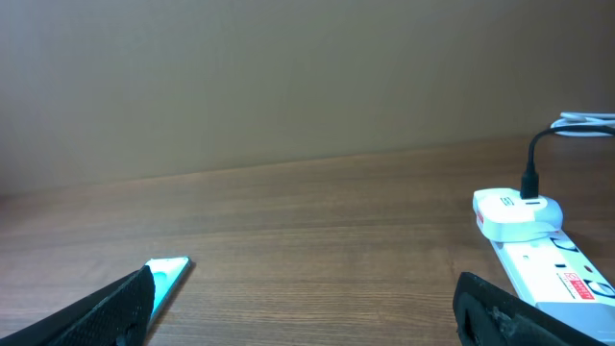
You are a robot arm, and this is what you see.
Which one is farther, camera-wise: the spot at pixel 172,86 or the spot at pixel 208,238? Answer in JSON.
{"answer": "spot at pixel 172,86"}
I need to know which is nearer the camera, the spot at pixel 536,327 or the spot at pixel 76,166. Answer in JSON.
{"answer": "spot at pixel 536,327"}
What is the distance between the camera and the spot at pixel 161,254 (cm)? Answer in JSON.
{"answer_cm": 44.2}
depth of the spot at pixel 402,313
In cm, please. Answer in JSON.
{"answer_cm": 28.6}
